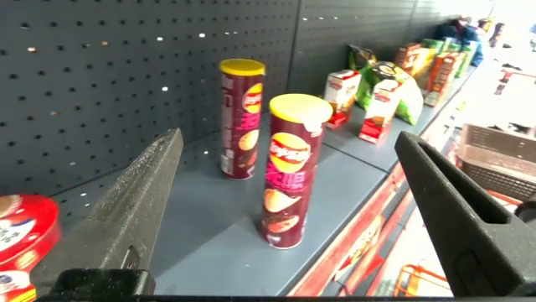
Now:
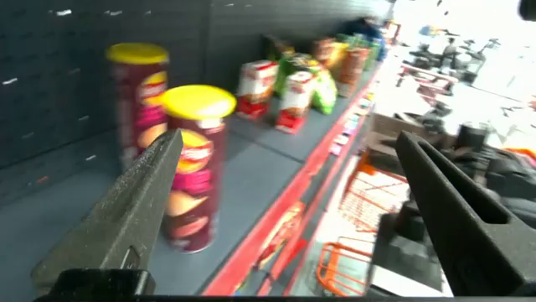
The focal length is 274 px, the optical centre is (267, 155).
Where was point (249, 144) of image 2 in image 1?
[335, 152]
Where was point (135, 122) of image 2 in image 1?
[234, 127]
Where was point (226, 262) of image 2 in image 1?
[314, 262]
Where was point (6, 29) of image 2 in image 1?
[148, 53]
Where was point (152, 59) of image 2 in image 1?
[255, 71]
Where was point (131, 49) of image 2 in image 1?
[234, 64]
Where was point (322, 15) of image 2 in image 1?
[407, 21]
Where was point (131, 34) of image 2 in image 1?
[233, 51]
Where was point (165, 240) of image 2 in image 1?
[259, 234]
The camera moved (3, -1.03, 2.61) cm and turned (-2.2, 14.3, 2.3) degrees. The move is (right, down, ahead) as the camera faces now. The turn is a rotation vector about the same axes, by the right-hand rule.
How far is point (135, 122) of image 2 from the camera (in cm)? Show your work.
Same point in image 1: (234, 127)
Lens distortion: small
Corrected for the turn = (234, 127) rotated by (2.2, -14.3, -2.3) degrees = (159, 117)
Disparity in x = 159 − 135 = 24 px
Pixels from centre = 159 − 267 = -108 px
Depth = (focal length × move right − pixels from centre × move ahead) / disparity = (274 × 3 − (-108) × 2.61) / 24 = (822 − (-281.88)) / 24 = 1103.88 / 24 = 46.0 cm
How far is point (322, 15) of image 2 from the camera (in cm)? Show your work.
Same point in image 1: (407, 21)
Lens distortion: small
Corrected for the turn = (407, 21) rotated by (2.2, -14.3, -2.3) degrees = (326, 16)
Disparity in x = 326 − 322 = 4 px, too small to triangulate
Depth by eye ≈ 126.5 cm
